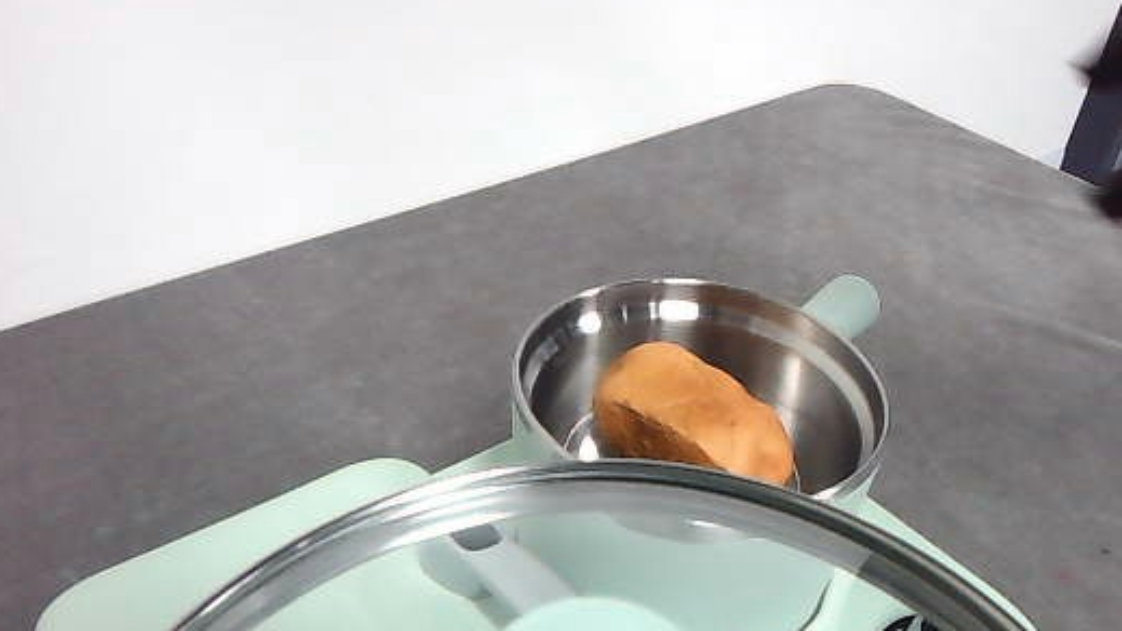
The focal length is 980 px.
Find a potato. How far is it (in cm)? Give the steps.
Pixel: (669, 407)
Opposite edges: (598, 390), (781, 423)
Apparent span = √((781 − 598)² + (423 − 390)²) = 186 px
Real span ≈ 7.9 cm
Distance from the camera = focal length × real span ÷ apparent span = 980 × 7.9 ÷ 186 = 41.6 cm
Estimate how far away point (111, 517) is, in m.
0.516
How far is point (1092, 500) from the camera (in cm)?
58.7
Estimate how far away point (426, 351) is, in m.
0.644
